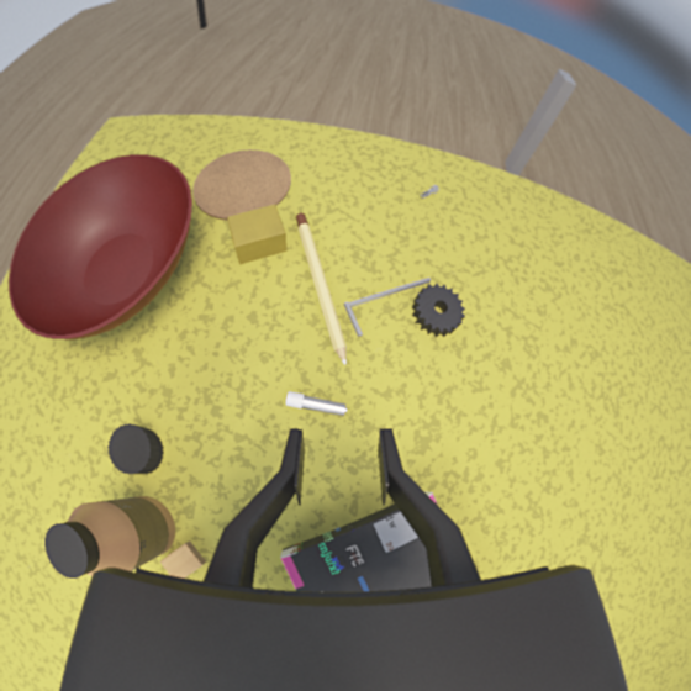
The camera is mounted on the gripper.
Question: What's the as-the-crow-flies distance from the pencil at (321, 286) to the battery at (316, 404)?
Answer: About 9.7 cm

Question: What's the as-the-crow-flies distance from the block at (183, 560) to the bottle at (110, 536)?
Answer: About 8.1 cm

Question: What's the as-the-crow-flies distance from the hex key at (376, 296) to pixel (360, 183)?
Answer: About 13.8 cm

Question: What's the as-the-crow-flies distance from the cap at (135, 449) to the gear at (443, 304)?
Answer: About 27.1 cm

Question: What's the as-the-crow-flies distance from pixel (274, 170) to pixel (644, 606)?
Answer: About 64.2 cm

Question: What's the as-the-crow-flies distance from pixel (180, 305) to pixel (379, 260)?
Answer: About 18.1 cm

